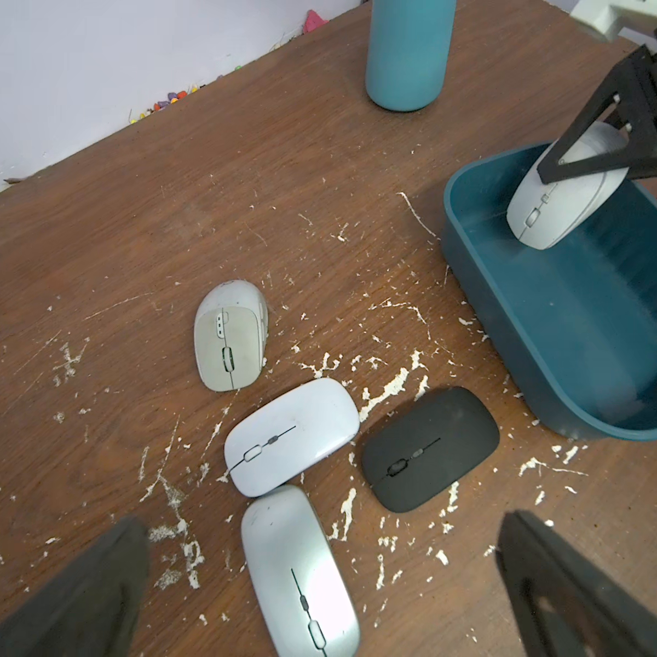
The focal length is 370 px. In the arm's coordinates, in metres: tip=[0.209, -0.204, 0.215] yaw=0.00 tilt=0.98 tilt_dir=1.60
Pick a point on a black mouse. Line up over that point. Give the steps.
Black mouse: at (438, 441)
Spot straight below the gripper: (328, 538)
Error right in the image: about 0.083 m
Error up in the image: about 0.060 m
Image right, in the arm's axes = (cos(yaw), sin(yaw)) = (cos(0.00), sin(0.00)) = (1.000, 0.000)
Image up, in the arm's axes = (-sin(yaw), cos(yaw)) = (0.000, 1.000)
Move = error right * image right + error up * image up = 0.083 * (1.000, 0.000) + 0.060 * (0.000, 1.000) = (0.083, 0.060) m
Target = tip + move = (0.209, -0.204) + (0.083, 0.060) = (0.292, -0.144) m
Distance to move = sqrt(0.083^2 + 0.060^2) = 0.102 m
Lined up already (within 0.02 m)? 0.102 >= 0.02, so no
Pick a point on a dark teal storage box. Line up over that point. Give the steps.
Dark teal storage box: at (635, 345)
Spot straight below the gripper: (328, 538)
Error right in the image: about 0.268 m
Error up in the image: about 0.137 m
Image right, in the arm's axes = (cos(yaw), sin(yaw)) = (cos(0.00), sin(0.00)) = (1.000, 0.000)
Image up, in the arm's axes = (-sin(yaw), cos(yaw)) = (0.000, 1.000)
Move = error right * image right + error up * image up = 0.268 * (1.000, 0.000) + 0.137 * (0.000, 1.000) = (0.268, 0.137) m
Target = tip + move = (0.209, -0.204) + (0.268, 0.137) = (0.477, -0.067) m
Distance to move = sqrt(0.268^2 + 0.137^2) = 0.301 m
Lined up already (within 0.02 m)? 0.301 >= 0.02, so no
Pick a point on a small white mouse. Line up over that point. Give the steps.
Small white mouse: at (233, 309)
Spot straight below the gripper: (328, 538)
Error right in the image: about -0.080 m
Error up in the image: about 0.164 m
Image right, in the arm's axes = (cos(yaw), sin(yaw)) = (cos(0.00), sin(0.00)) = (1.000, 0.000)
Image up, in the arm's axes = (-sin(yaw), cos(yaw)) = (0.000, 1.000)
Move = error right * image right + error up * image up = -0.080 * (1.000, 0.000) + 0.164 * (0.000, 1.000) = (-0.080, 0.164) m
Target = tip + move = (0.209, -0.204) + (-0.080, 0.164) = (0.129, -0.040) m
Distance to move = sqrt((-0.080)^2 + 0.164^2) = 0.182 m
Lined up already (within 0.02 m)? 0.182 >= 0.02, so no
